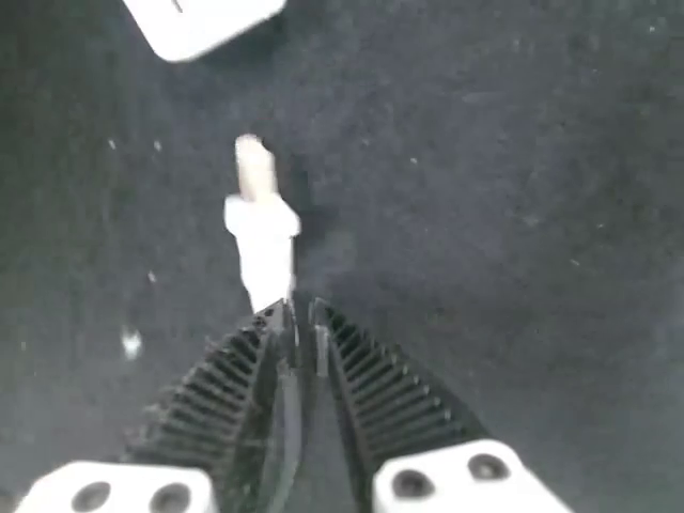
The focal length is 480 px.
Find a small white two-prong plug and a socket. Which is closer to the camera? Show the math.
Small white two-prong plug: at (262, 218), depth ≈ 12.6 cm
Socket: at (203, 20), depth ≈ 9.5 cm
Compare the depths: 9.5 < 12.6
Closer to the camera: socket
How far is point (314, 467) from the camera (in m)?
0.162
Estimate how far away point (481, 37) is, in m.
0.119
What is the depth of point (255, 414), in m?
0.096
